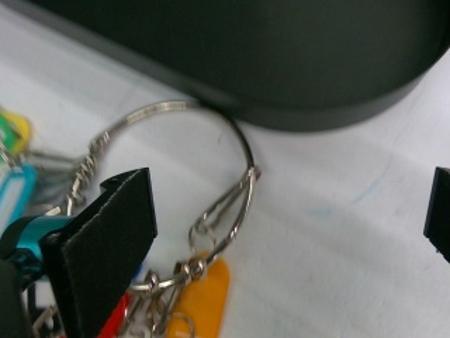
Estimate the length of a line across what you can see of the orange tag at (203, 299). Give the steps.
Real size ~ 1.9 cm
Edges: (182, 294), (225, 305)
Size in pixels = sqrt((225 - 182)**2 + (305 - 294)**2) = 44 px
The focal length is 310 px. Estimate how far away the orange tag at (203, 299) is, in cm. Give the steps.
Depth = focal length * real size / size in pixels = 310 * 1.9 / 44 = 13.4 cm
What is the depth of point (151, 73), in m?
0.153
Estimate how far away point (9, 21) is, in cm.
17.5
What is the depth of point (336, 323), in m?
0.129
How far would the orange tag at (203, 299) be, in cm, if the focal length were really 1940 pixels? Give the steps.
Depth = focal length * real size / size in pixels = 1940 * 1.9 / 44 = 83.8 cm
